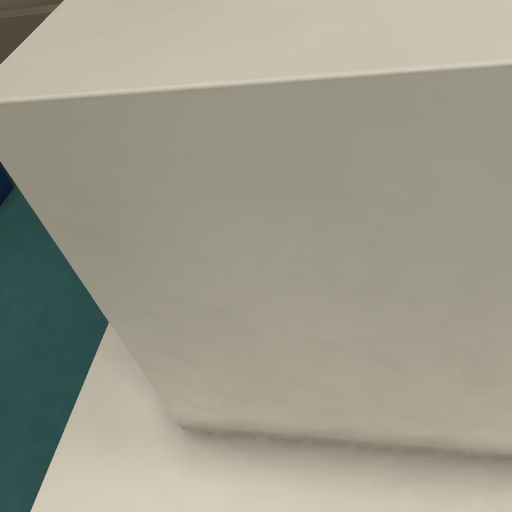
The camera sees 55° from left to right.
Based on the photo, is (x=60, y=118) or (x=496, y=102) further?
(x=60, y=118)

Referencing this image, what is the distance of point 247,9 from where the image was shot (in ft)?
0.775

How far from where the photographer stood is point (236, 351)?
0.348m

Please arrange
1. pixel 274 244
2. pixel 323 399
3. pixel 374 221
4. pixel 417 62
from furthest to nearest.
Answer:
pixel 323 399, pixel 274 244, pixel 374 221, pixel 417 62

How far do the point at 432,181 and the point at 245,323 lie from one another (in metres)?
0.156

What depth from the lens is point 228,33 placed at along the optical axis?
0.726ft

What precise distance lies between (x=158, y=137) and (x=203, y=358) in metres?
0.196

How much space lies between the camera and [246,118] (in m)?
0.201

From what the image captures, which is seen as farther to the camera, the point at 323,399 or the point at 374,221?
the point at 323,399

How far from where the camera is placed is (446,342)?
0.300 m

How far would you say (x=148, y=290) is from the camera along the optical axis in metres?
0.307

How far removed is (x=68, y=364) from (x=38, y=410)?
0.132 meters

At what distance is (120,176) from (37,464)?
1.111 m

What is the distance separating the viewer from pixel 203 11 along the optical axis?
0.244 m

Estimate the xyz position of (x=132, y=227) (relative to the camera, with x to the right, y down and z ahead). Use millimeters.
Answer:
(-67, -15, 264)

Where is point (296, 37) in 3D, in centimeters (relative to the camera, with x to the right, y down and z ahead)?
(1.7, -9.3, 20.7)

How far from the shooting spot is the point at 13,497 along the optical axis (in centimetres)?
107.7

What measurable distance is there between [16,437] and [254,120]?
1.233 metres

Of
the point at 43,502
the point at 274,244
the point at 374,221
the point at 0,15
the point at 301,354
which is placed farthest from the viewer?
the point at 0,15

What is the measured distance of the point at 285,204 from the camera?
0.234m

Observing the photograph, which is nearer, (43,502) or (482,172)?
(482,172)

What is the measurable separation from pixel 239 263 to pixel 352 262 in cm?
6.2

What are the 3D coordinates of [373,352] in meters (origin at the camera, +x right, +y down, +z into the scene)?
(0.077, 0.064, 0.321)
